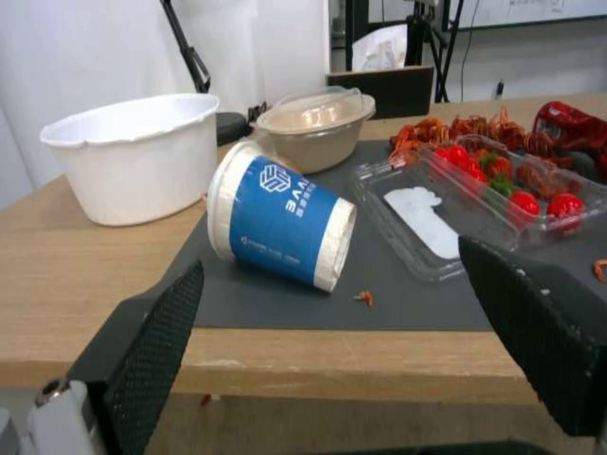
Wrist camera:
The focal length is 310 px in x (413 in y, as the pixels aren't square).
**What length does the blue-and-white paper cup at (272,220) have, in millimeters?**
132 millimeters.

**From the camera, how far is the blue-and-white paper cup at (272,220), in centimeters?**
26.0 centimeters.

